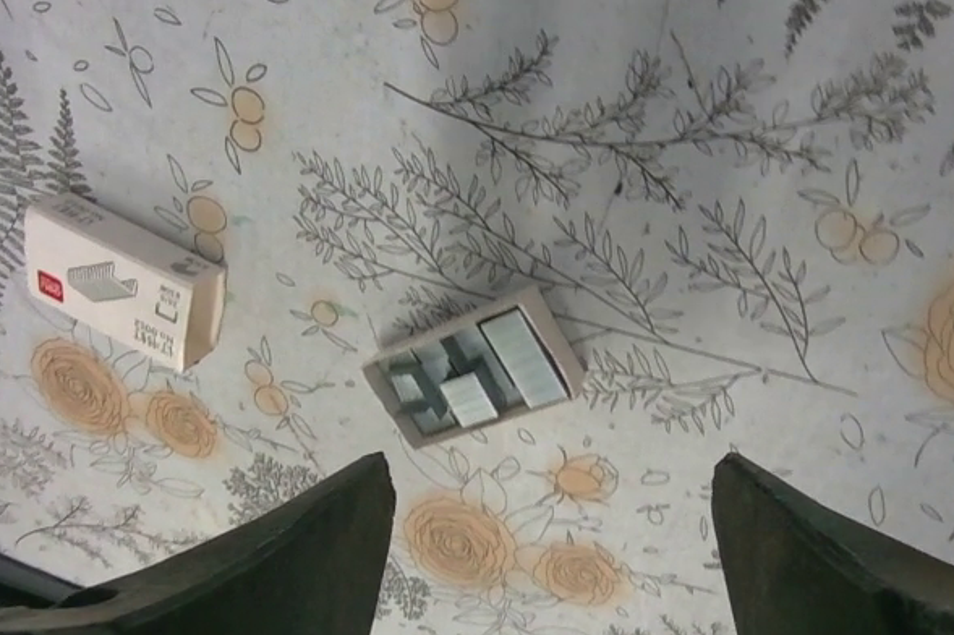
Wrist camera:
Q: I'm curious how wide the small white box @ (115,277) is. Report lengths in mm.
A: 34 millimeters
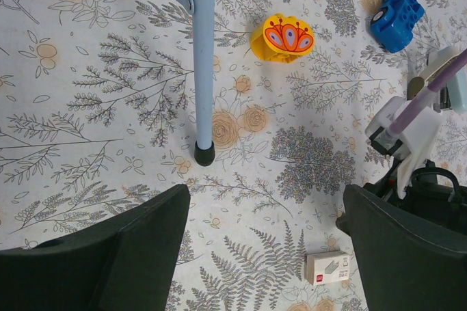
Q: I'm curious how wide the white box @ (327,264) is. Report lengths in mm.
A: 34 millimeters
